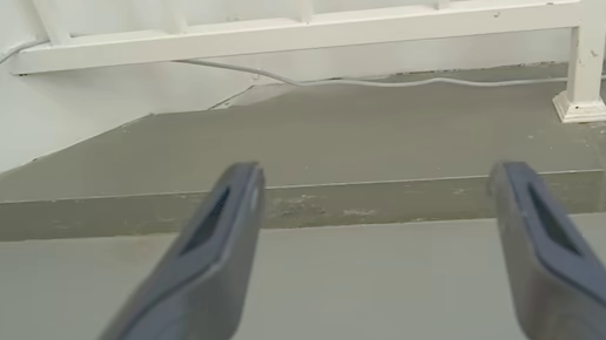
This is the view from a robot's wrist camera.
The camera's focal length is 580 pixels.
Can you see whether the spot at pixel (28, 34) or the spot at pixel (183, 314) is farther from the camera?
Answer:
spot at pixel (28, 34)
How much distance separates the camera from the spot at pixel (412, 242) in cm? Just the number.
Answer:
80.1
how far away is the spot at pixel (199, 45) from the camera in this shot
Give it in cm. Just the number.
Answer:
88.2
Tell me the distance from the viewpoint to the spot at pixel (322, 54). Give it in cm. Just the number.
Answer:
109.5
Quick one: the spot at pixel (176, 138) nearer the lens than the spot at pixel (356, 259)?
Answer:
nope
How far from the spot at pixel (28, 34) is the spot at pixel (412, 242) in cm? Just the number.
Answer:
68.5
